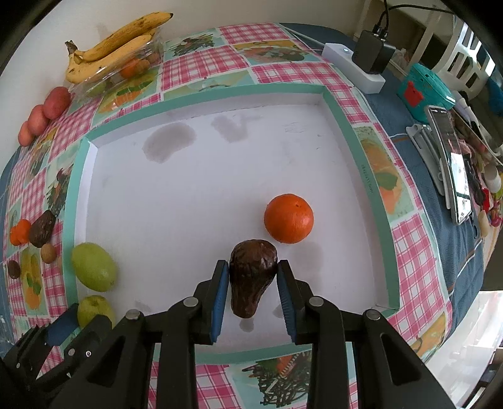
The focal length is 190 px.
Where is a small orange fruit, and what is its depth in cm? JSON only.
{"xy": [289, 217], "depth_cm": 12.6}
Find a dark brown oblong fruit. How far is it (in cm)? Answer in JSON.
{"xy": [254, 259], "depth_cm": 11.3}
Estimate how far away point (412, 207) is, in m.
0.159
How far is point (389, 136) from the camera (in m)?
0.184
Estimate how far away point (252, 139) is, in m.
0.176
